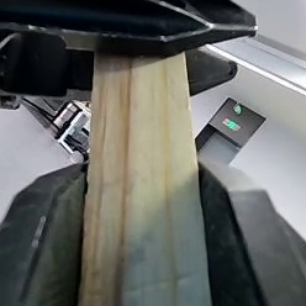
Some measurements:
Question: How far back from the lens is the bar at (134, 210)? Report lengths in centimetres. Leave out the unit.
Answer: 8.6

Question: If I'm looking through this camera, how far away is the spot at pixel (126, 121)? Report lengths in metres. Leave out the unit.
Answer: 0.098

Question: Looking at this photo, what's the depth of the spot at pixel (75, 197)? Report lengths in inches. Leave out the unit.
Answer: 3.4

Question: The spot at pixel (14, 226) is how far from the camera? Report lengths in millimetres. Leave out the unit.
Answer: 69

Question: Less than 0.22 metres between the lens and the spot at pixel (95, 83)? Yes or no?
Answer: yes

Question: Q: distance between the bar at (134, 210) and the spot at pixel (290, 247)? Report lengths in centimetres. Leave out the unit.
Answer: 3.5

